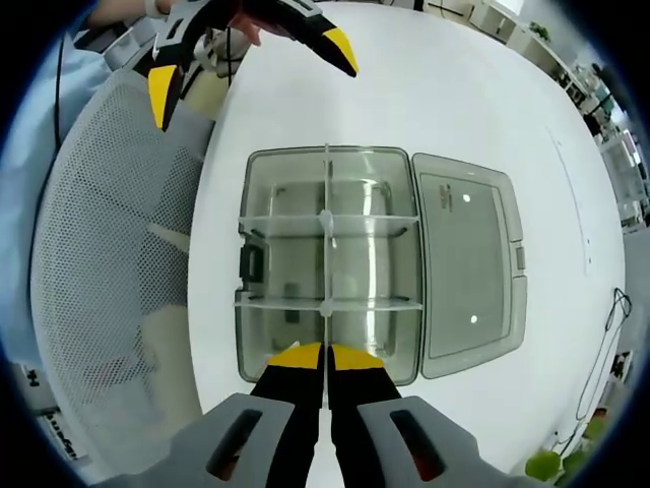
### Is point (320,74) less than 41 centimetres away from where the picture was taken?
Yes.

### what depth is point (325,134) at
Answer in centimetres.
The camera is 19.8 centimetres from point (325,134).

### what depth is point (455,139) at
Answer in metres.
It's 0.192 metres away.

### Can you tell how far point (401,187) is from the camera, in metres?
Around 0.156 metres.

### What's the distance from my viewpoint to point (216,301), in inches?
About 7.0 inches from the camera.

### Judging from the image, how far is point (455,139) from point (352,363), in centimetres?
My estimate is 24.8 centimetres.

